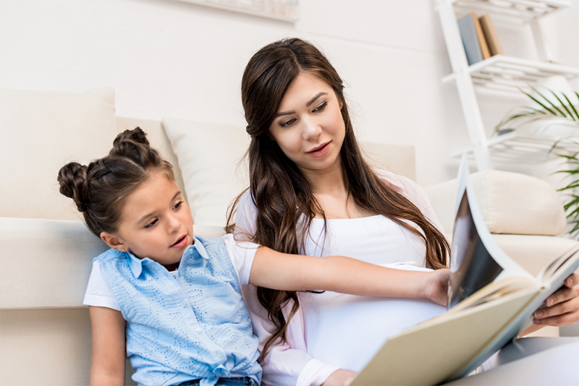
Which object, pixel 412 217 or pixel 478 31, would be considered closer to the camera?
pixel 412 217

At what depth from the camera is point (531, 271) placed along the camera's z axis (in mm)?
1420

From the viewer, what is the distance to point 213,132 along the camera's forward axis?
1.70 metres

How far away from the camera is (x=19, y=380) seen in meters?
0.79

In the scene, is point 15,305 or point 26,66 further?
point 26,66

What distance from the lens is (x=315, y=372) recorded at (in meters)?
0.80

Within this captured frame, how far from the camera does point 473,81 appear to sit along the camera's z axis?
102 inches

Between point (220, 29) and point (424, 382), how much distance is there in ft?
5.76

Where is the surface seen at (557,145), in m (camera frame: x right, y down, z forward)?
(1.40, -0.25, 2.57)

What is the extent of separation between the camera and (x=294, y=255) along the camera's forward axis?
2.89 ft

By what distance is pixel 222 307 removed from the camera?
0.86 metres

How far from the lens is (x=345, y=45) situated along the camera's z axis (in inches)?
92.7

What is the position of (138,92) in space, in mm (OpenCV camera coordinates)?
(-564, -377, 1837)

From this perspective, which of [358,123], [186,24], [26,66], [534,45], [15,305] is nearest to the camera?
[15,305]

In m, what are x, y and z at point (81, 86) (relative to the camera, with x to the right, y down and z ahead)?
(-0.74, -0.38, 1.74)

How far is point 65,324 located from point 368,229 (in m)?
0.60

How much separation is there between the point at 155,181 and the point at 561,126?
232 centimetres

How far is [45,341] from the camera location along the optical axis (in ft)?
2.71

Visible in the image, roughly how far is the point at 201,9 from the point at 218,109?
0.41 m

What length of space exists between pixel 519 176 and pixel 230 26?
4.19 feet

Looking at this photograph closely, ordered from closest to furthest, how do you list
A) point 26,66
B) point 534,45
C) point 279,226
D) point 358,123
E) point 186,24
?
1. point 279,226
2. point 26,66
3. point 186,24
4. point 358,123
5. point 534,45

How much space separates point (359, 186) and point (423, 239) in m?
0.20

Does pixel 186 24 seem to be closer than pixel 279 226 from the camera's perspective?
No
